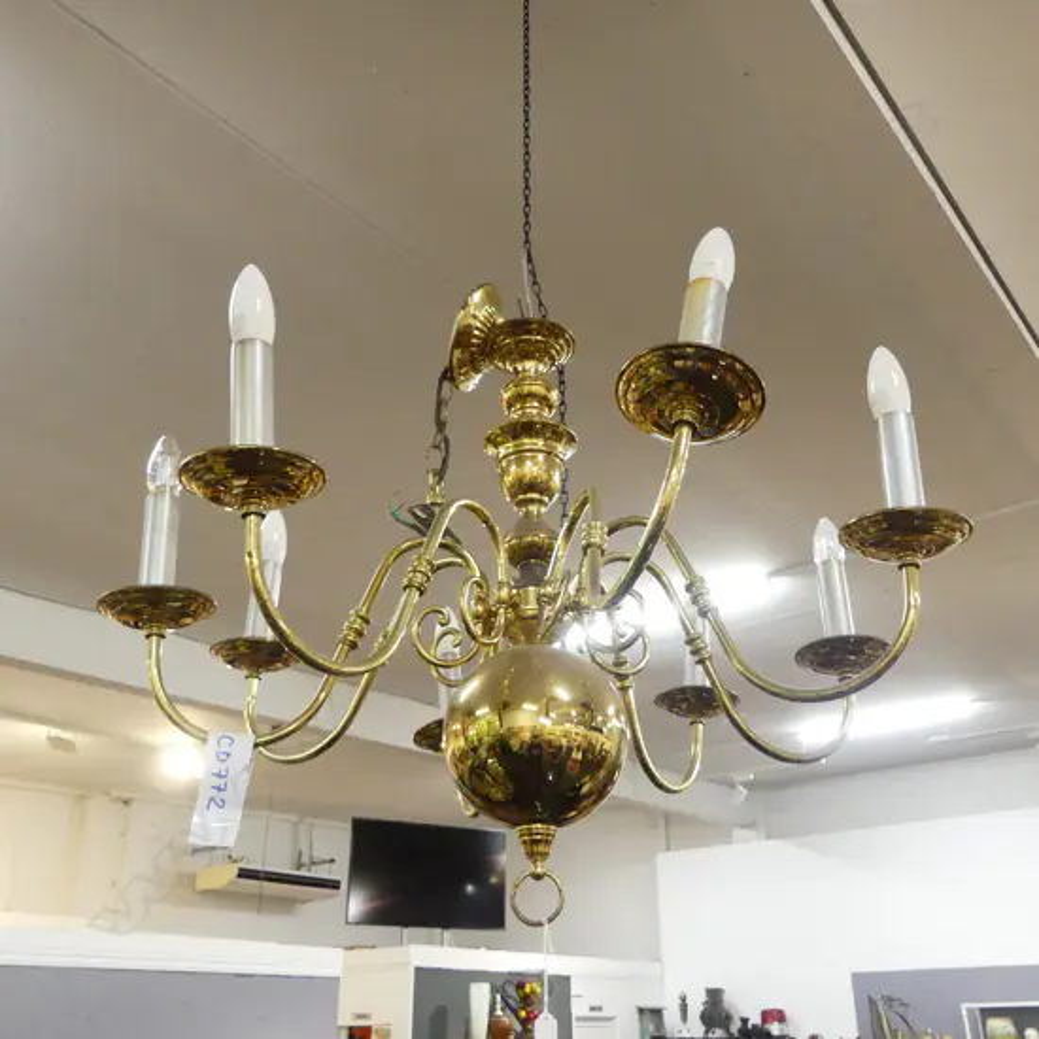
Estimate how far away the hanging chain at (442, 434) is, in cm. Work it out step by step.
Edge pixels: (444, 366), (438, 502)
Real size ≈ 14.3 cm
Size in pixels = √((444 − 438)² + (502 − 366)²) = 136 px
Focal length ≈ 1200 px
Distance from the camera = focal length × real size ÷ size in pixels = 1200 × 14.3 ÷ 136 = 126.2 cm
